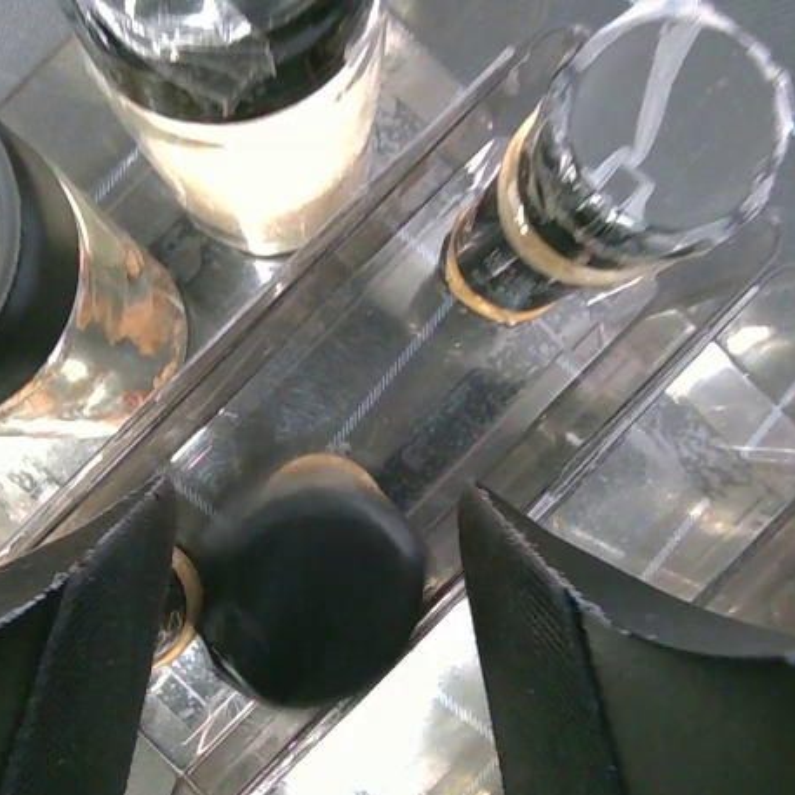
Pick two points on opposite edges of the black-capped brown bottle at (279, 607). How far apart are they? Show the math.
Physical span ≈ 4.0 cm
Endpoints: (210, 657), (404, 517)
Span in pixels = √((404 − 210)² + (657 − 517)²) = 239 px
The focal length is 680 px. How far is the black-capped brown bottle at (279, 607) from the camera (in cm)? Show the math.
Distance from the camera = focal length × physical span / span in pixels = 680 × 4.0 / 239 = 11.4 cm
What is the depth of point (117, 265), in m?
0.148
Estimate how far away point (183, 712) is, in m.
0.216
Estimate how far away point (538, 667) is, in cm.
9.6
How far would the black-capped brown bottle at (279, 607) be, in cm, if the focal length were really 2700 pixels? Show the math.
Distance from the camera = focal length × physical span / span in pixels = 2700 × 4.0 / 239 = 45.2 cm
